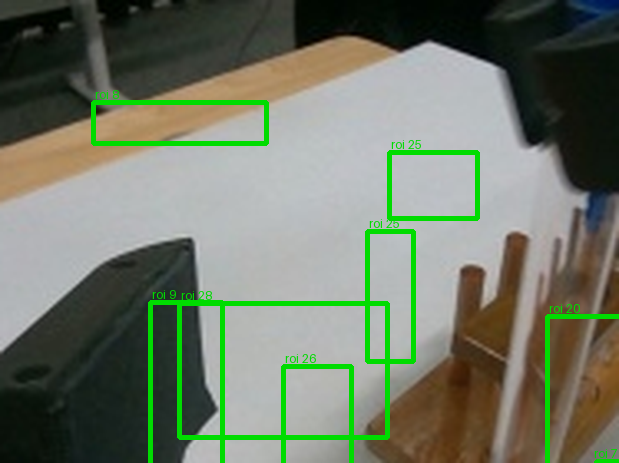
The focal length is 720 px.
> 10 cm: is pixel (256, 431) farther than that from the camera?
Yes.
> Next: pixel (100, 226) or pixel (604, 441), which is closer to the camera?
Pixel (604, 441) is closer.
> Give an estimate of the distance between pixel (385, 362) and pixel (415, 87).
Estimated: 30.0 cm.
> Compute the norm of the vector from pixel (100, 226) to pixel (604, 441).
I get 28.3 cm.
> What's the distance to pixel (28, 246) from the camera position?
39.8 cm from the camera.
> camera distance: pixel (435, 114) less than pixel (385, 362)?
No.
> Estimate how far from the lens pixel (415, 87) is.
About 56.5 cm from the camera.
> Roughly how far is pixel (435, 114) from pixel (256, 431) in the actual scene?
Somewhere around 30.9 cm.
